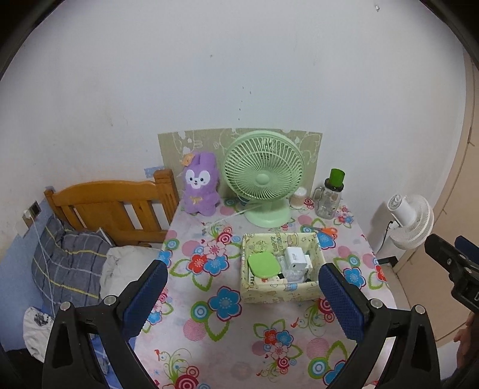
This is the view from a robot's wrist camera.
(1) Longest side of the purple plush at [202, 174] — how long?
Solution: 22.2 cm
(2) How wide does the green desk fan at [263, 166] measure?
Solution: 21.2 cm
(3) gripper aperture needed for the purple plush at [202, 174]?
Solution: 11.4 cm
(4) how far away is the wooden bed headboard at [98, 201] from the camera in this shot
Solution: 70.9 cm
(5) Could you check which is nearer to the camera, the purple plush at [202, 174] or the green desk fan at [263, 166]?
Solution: the green desk fan
